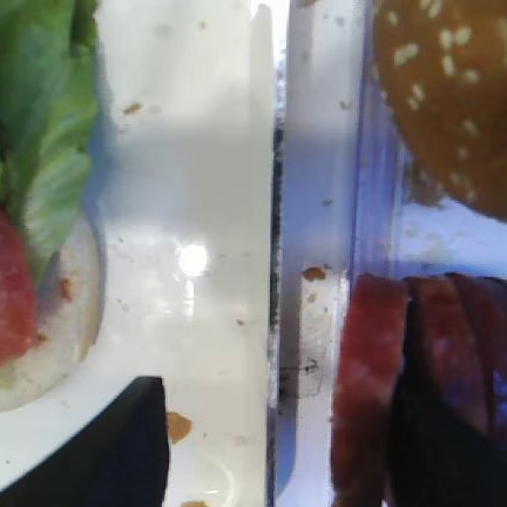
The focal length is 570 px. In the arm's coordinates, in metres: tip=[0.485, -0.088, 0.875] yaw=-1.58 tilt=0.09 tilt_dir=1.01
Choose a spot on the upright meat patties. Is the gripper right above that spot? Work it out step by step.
Upright meat patties: pixel (370, 400)
Going straight down, the gripper lands at: (293, 308)
Offset right in the image: about 0.018 m
Offset up in the image: about 0.008 m, ignoring height (the point only appears below the landing spot because of the viewpoint)
Image right, in the arm's axes = (cos(yaw), sin(yaw)) = (cos(-1.58), sin(-1.58)) = (-0.009, -1.000)
Image up, in the arm's axes = (-sin(yaw), cos(yaw)) = (1.000, -0.009)
Move = offset right * image right + offset up * image up = 0.018 * (-0.009, -1.000) + 0.008 * (1.000, -0.009) = (0.008, -0.018) m
Target = tip + move = (0.485, -0.088) + (0.008, -0.018) = (0.493, -0.106) m
Distance to move = sqrt(0.008^2 + (-0.018)^2) = 0.01970 m
Lined up (within 0.02 m)? 0.01970 < 0.02, so yes
